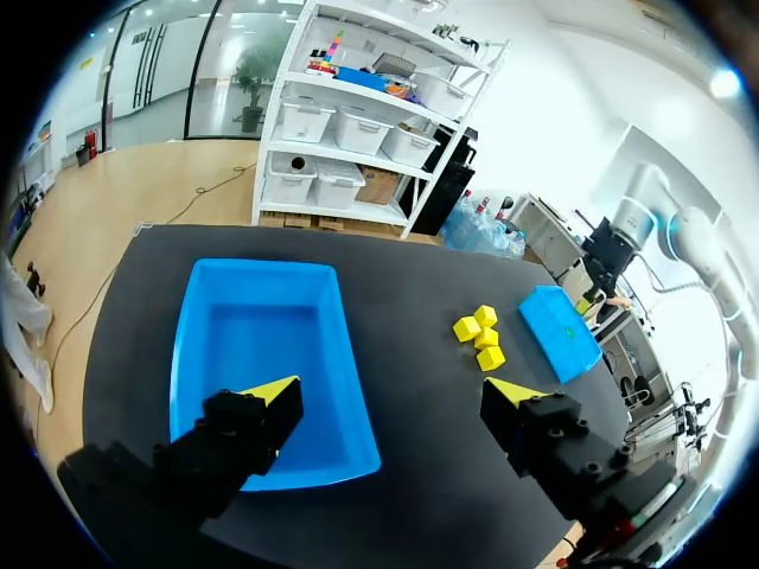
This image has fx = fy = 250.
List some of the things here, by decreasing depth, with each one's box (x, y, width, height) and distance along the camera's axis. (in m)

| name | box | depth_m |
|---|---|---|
| plastic water bottle | [441, 190, 33, 57] | 1.904 |
| white metal shelf | [260, 196, 148, 30] | 1.784 |
| cardboard box | [356, 165, 42, 40] | 1.682 |
| cardboard box | [259, 211, 26, 17] | 1.422 |
| white plastic storage box | [314, 159, 51, 51] | 1.415 |
| white plastic storage box | [382, 124, 58, 44] | 1.367 |
| white plastic storage box | [264, 153, 53, 51] | 1.292 |
| white metal shelf | [268, 124, 164, 56] | 1.210 |
| white plastic storage box | [336, 106, 57, 49] | 1.197 |
| white plastic storage box | [412, 72, 61, 48] | 1.115 |
| white metal shelf | [285, 71, 173, 58] | 1.096 |
| white plastic storage box | [281, 96, 55, 47] | 1.055 |
| yellow cube | [474, 305, 24, 22] | 0.424 |
| large blue plastic tray | [519, 286, 82, 98] | 0.412 |
| yellow cube | [474, 326, 25, 24] | 0.388 |
| yellow cube | [453, 317, 27, 26] | 0.384 |
| yellow cube | [477, 346, 28, 25] | 0.360 |
| large blue plastic tray | [170, 260, 211, 231] | 0.264 |

